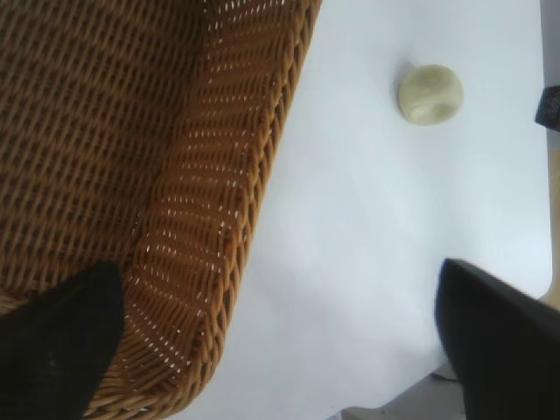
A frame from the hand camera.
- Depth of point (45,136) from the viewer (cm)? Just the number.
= 26.2
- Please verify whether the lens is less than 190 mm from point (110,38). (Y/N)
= N
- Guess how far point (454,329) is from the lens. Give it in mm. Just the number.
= 114
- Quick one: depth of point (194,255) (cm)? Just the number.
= 26.3
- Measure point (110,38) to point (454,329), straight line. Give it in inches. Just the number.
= 10.2
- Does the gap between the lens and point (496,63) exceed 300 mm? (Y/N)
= Y
